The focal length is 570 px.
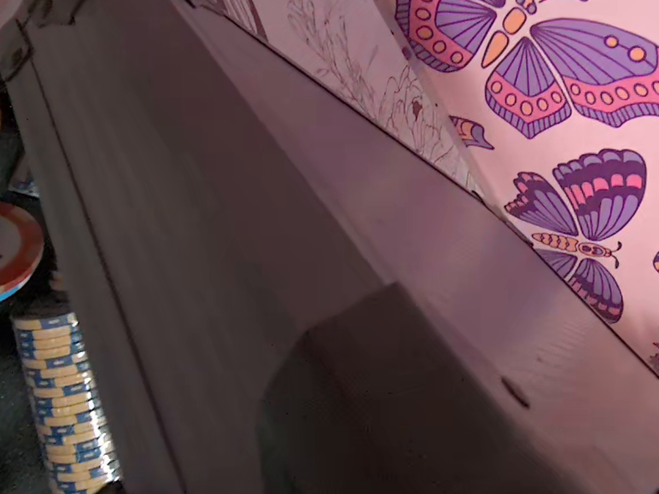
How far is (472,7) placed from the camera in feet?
1.420

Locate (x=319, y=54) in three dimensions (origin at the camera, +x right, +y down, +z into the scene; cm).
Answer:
(-0.5, -12.1, 37.5)

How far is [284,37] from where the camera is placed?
35.0 cm

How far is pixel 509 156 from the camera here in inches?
22.44

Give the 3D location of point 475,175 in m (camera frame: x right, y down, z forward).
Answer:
(0.154, -0.071, 0.580)

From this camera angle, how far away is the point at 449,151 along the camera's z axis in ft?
1.710

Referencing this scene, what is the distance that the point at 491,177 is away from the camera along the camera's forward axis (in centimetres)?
61.1

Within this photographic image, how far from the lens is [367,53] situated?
415mm

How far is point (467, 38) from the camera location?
0.461m

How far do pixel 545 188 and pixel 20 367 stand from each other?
51.1 cm

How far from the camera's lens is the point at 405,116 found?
46.1cm

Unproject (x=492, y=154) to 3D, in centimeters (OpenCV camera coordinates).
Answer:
(17.2, -9.2, 57.7)

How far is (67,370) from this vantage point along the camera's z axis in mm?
227
